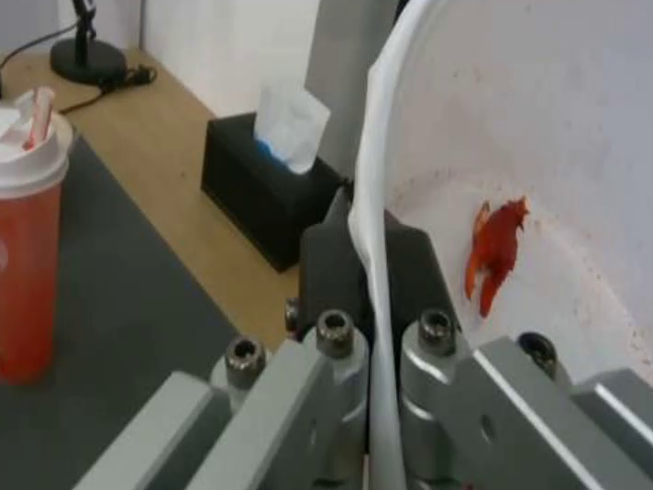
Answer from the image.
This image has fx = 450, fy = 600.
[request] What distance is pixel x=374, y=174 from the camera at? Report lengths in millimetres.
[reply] 112
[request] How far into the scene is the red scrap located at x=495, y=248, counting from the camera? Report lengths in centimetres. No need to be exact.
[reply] 19
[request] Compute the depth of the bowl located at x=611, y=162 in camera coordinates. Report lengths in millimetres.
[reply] 189
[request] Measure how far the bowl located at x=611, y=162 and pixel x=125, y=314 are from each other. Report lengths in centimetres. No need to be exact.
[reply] 50
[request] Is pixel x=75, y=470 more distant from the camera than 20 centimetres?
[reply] Yes
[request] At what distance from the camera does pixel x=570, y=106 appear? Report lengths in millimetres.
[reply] 184
